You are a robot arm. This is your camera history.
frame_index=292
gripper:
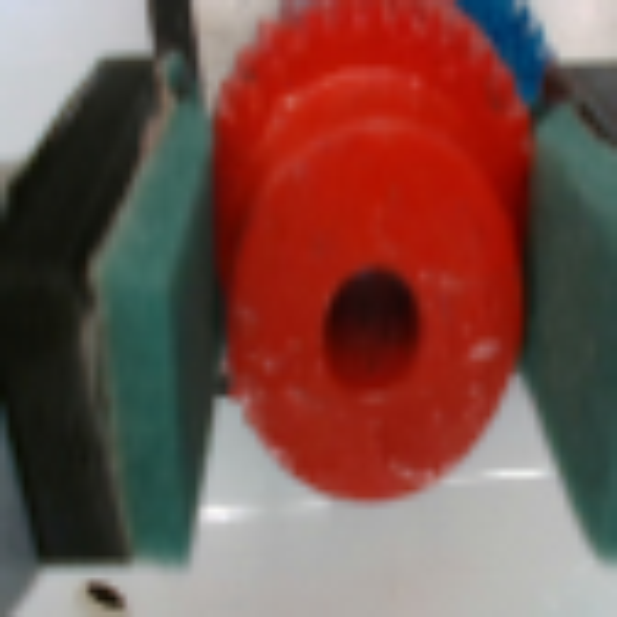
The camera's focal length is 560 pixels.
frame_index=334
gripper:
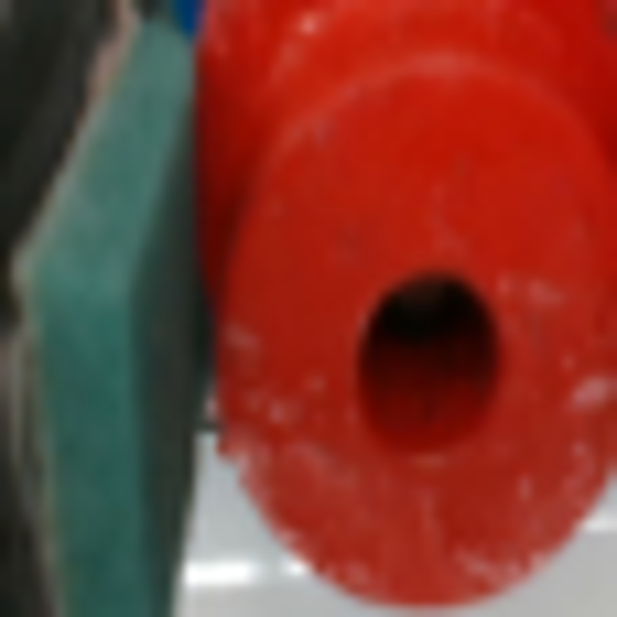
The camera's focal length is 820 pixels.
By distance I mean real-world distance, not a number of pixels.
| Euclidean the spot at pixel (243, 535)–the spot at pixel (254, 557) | 12 millimeters. |
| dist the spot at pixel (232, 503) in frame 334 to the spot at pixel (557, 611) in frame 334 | 157 millimeters. |
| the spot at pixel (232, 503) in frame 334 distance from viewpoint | 334 millimeters. |
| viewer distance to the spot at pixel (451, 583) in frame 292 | 390 millimeters. |
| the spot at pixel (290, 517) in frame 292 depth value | 366 millimeters. |
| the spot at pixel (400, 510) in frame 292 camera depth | 369 millimeters. |
